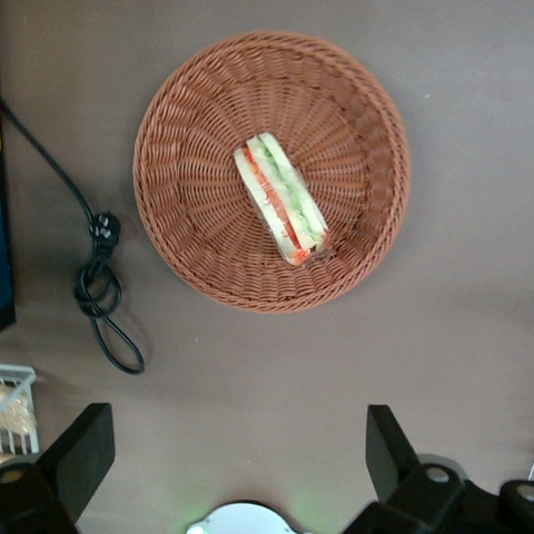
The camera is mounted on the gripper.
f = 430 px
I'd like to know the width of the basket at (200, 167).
roughly 11.4 inches

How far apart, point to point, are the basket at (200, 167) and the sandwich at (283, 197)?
roughly 5.0 inches

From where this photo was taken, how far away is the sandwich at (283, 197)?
roughly 16.6 inches

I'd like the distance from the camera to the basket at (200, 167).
roughly 19.5 inches

